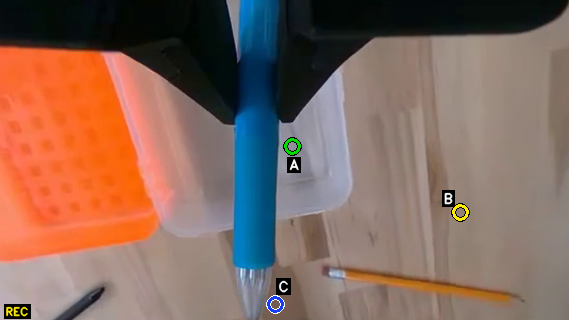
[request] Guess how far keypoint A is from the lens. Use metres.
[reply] 0.250 metres.
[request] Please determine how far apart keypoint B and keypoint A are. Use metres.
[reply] 0.150 metres.
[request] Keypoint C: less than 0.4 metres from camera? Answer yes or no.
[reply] Yes.
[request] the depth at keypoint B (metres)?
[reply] 0.269 metres.
